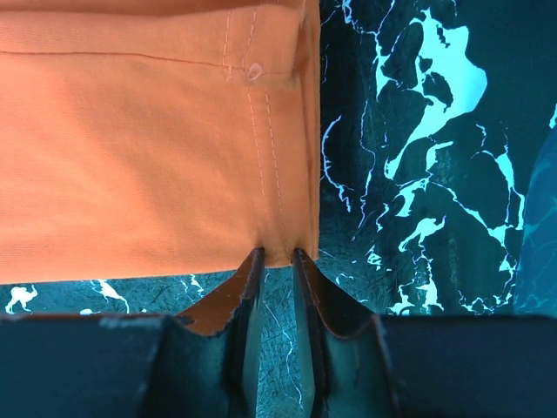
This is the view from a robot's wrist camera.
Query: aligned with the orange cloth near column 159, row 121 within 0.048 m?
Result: No.
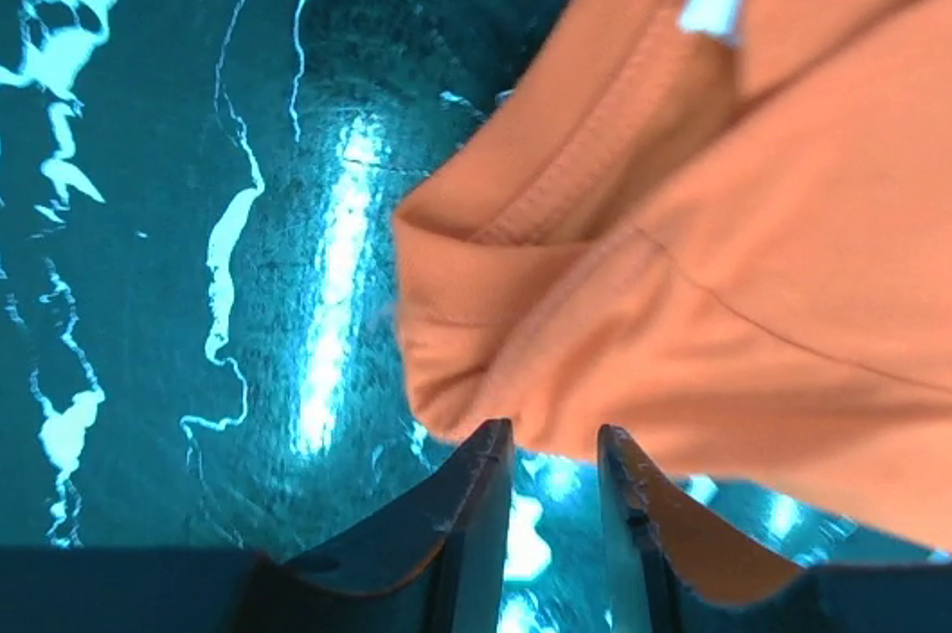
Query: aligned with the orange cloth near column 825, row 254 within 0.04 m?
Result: No.
